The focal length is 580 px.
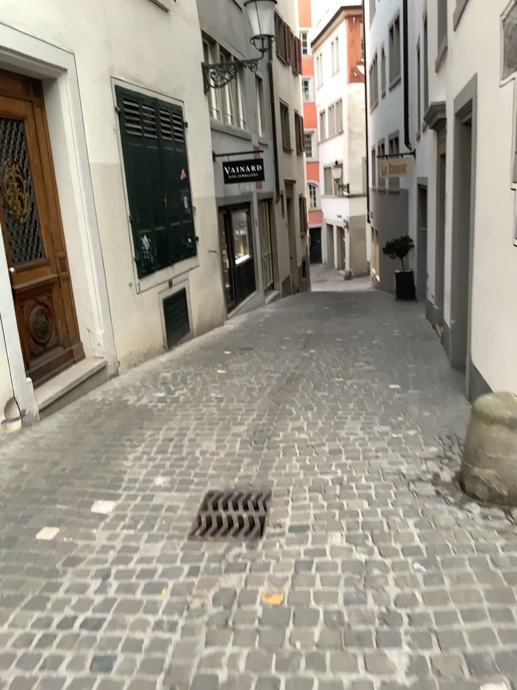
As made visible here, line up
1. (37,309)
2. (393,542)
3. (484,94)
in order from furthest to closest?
1. (37,309)
2. (484,94)
3. (393,542)

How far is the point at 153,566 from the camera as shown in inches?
102

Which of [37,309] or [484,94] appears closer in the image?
[484,94]

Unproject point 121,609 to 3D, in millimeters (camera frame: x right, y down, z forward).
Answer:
(-553, 1062, 2312)

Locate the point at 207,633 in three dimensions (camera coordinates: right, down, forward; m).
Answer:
(-0.19, 1.07, 2.14)

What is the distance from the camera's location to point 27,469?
365cm

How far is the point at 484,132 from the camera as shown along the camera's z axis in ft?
11.6

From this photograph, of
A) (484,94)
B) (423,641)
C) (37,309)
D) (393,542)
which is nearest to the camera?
(423,641)

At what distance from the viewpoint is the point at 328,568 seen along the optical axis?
245cm

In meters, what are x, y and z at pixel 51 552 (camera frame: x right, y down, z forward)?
(-0.98, 0.99, 2.73)

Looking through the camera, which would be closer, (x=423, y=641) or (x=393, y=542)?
(x=423, y=641)

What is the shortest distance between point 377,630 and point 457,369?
10.5 feet

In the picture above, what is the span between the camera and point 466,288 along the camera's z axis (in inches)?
167

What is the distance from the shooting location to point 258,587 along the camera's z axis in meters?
2.37

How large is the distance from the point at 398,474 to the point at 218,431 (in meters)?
1.43

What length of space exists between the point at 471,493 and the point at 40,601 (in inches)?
79.8

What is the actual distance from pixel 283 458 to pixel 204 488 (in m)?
0.56

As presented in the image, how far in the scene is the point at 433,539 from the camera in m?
2.57

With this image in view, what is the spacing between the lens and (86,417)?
15.1 feet

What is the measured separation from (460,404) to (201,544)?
244cm

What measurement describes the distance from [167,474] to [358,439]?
1.26 metres

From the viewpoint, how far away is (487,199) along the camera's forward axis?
367 cm
